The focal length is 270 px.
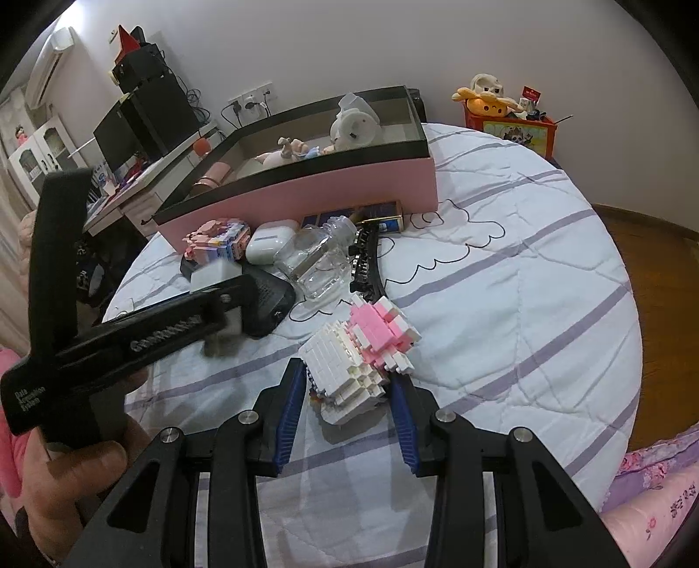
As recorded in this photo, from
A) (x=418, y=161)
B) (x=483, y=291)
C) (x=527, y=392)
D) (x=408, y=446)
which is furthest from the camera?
(x=418, y=161)

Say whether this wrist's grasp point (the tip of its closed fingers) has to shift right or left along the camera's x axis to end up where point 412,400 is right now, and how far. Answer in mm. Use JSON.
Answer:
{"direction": "right", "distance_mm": 22}

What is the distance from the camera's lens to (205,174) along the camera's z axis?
0.283m

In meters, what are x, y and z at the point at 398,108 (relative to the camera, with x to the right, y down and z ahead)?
(0.076, -0.269, 0.304)

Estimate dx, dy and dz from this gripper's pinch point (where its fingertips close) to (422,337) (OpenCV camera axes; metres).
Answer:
(0.040, -0.017, 0.007)

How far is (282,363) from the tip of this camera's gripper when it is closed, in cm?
4.2

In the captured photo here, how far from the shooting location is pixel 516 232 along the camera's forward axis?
15.7 centimetres

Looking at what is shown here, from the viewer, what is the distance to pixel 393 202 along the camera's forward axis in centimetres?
18.9

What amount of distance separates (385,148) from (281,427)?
0.563ft

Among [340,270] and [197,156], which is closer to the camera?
[340,270]

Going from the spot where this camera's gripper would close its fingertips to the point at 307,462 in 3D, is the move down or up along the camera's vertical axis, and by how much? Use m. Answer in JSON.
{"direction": "down", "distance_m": 0.041}

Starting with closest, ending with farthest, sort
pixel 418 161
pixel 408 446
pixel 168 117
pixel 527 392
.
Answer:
pixel 408 446
pixel 527 392
pixel 418 161
pixel 168 117

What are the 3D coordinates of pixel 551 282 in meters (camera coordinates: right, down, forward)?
(0.126, -0.011, 0.128)

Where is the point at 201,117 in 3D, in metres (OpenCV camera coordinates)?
(-0.726, -0.921, 0.988)

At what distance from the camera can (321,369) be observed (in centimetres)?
10.7

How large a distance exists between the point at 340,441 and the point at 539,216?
7.99 inches

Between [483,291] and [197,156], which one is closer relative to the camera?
[483,291]

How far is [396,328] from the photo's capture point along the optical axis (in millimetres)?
103

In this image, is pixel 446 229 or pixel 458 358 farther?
pixel 446 229

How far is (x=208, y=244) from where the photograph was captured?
189 millimetres

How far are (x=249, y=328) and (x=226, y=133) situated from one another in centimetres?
136.9

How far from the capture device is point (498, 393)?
0.349 ft

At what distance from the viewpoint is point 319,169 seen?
179 mm

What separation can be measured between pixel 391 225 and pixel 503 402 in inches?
5.40

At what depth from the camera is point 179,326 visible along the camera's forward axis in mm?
101

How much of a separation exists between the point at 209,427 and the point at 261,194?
175 mm

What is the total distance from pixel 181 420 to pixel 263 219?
17.4cm
